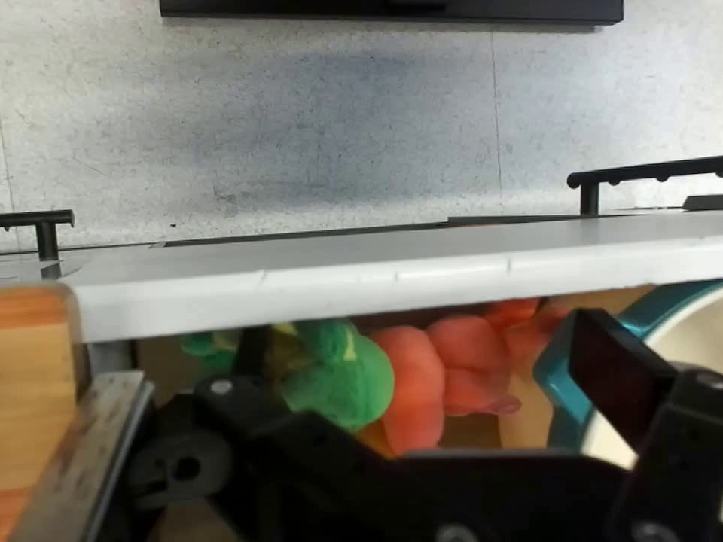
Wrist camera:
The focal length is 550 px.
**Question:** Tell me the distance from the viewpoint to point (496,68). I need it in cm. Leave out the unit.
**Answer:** 75.4

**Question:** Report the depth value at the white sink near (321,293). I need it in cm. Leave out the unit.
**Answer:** 13.1

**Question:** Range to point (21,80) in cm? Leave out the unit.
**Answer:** 58.4

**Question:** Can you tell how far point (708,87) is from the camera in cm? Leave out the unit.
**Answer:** 86.6

